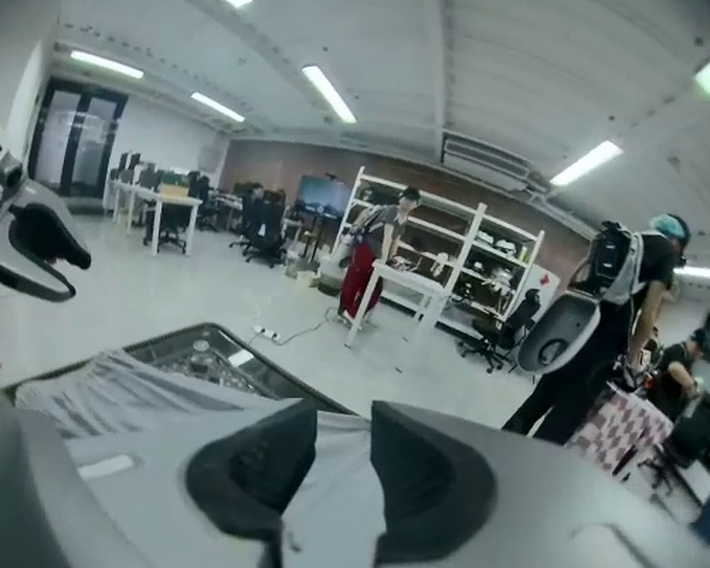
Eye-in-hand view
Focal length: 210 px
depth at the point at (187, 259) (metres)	2.43
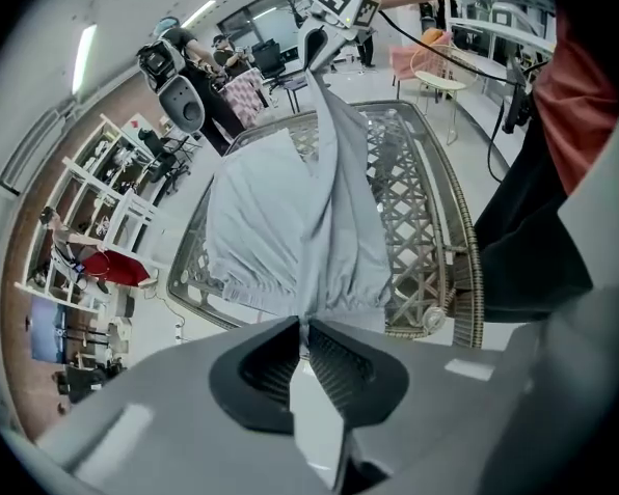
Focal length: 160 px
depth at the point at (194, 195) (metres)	1.83
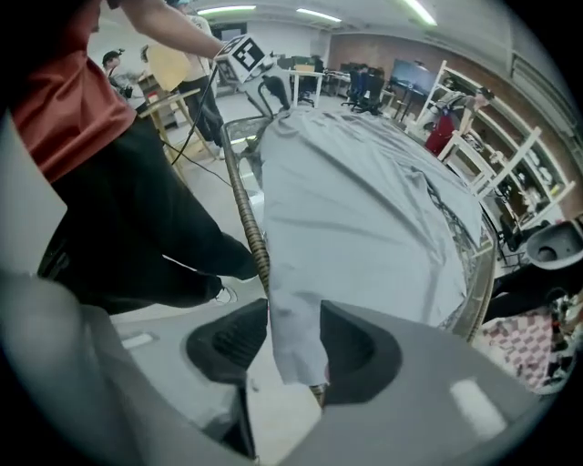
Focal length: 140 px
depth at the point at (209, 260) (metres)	0.45
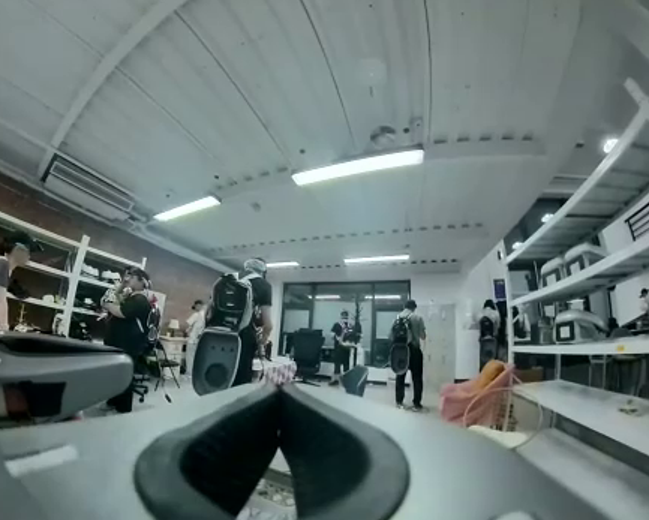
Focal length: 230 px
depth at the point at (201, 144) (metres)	2.07
